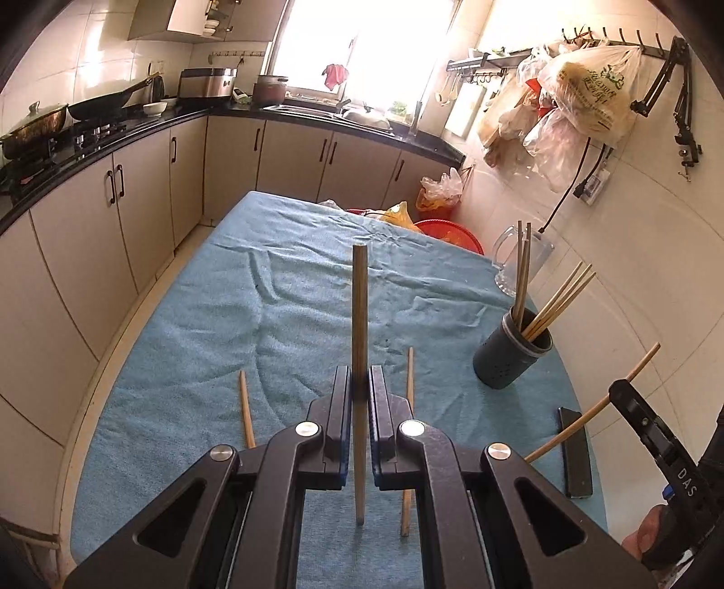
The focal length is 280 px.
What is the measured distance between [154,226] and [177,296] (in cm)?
106.7

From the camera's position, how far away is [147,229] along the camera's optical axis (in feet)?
3.143

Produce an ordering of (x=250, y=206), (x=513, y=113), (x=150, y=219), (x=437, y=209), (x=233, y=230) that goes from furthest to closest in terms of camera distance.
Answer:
1. (x=437, y=209)
2. (x=150, y=219)
3. (x=513, y=113)
4. (x=250, y=206)
5. (x=233, y=230)

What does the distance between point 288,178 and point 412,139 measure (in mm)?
762

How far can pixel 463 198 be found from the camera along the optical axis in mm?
1268

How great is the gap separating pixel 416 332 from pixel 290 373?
19.2 centimetres

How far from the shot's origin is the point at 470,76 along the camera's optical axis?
1.201m

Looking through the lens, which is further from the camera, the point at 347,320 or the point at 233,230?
the point at 233,230

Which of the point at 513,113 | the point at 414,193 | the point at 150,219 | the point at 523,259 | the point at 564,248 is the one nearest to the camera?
the point at 523,259

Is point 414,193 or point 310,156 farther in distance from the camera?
point 414,193

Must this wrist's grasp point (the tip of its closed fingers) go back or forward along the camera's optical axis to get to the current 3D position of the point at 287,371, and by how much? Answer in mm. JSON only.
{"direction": "forward", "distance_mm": 161}

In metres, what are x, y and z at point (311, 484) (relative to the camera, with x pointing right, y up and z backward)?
(-0.014, -0.052, -0.066)

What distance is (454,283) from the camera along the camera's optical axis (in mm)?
519

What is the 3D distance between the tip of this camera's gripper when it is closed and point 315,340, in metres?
0.212

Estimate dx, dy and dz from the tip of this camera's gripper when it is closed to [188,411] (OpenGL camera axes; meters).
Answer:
(-0.166, -0.072, -0.089)

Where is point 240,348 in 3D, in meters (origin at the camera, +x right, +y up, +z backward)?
(-0.135, -0.052, -0.292)

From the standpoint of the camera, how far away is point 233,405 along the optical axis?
242 millimetres

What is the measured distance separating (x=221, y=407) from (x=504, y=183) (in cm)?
115.3

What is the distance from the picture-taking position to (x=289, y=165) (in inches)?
53.28

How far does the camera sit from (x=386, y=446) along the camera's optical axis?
75 millimetres

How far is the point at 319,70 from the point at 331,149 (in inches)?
32.69

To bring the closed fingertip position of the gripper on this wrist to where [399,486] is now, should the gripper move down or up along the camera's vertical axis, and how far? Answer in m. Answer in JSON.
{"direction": "down", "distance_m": 0.019}

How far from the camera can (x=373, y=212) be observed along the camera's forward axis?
36.81 inches

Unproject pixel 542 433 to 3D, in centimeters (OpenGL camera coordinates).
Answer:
(27.6, -19.8, -31.9)

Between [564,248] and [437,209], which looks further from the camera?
[437,209]

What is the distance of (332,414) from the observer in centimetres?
8.9

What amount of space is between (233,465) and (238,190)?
1.690 m
